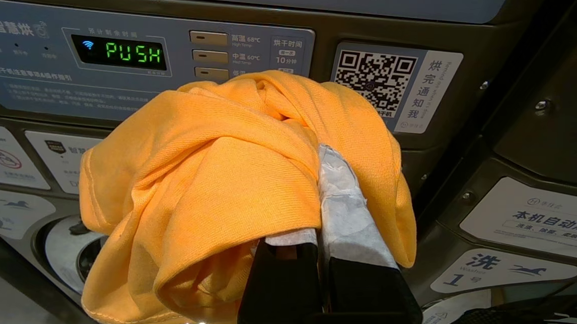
quick q: the spot at pixel x=488, y=77 under 60 cm from the cam?
yes
Note to self: check how much farther the spot at pixel x=515, y=91 is from the camera than the spot at pixel x=498, y=29. I need it in cm. Reply in plain English.
Along the optical axis, the spot at pixel x=515, y=91 lies beyond the spot at pixel x=498, y=29 by 6.5 cm.
From the camera's point of view, is the spot at pixel x=60, y=94 more than 10 cm away?
yes
Please estimate how far the spot at pixel x=436, y=273 lies from the spot at pixel x=498, y=29. I need it in cm. Reply in plain English.
Taking depth into account, the spot at pixel x=436, y=273 and the spot at pixel x=498, y=29 are 37.6 cm apart.
Tell which is farther away: the spot at pixel x=254, y=132 or the spot at pixel x=20, y=241. Reply in plain English.
Of the spot at pixel x=254, y=132 and the spot at pixel x=20, y=241, the one farther from the camera is the spot at pixel x=20, y=241.
